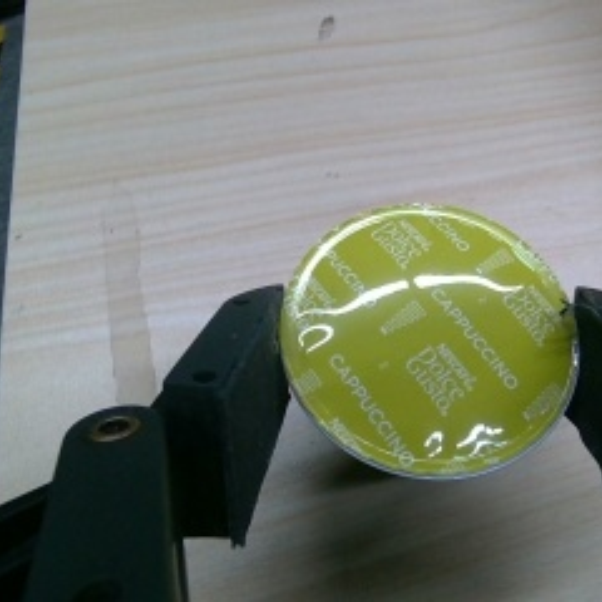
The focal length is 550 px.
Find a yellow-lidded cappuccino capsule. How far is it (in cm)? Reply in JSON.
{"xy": [430, 327], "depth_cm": 8.7}
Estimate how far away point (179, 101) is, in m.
0.190
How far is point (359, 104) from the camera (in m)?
0.192
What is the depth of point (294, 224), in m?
0.163
